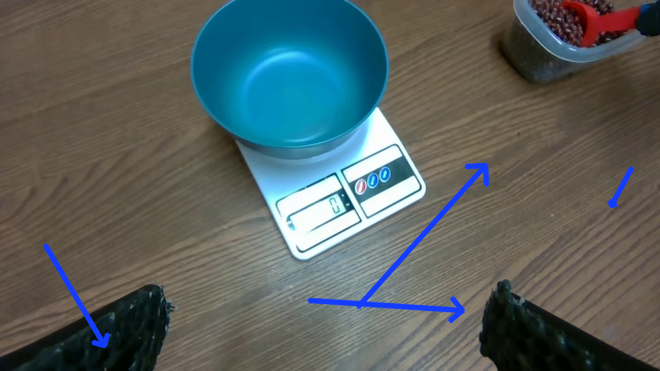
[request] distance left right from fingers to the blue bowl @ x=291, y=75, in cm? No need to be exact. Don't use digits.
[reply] left: four centimetres
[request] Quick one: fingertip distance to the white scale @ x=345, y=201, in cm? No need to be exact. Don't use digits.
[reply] twenty-four centimetres
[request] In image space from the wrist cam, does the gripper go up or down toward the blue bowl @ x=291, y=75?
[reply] up
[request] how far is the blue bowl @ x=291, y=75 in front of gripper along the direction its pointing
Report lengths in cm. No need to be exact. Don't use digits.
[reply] twenty-nine centimetres
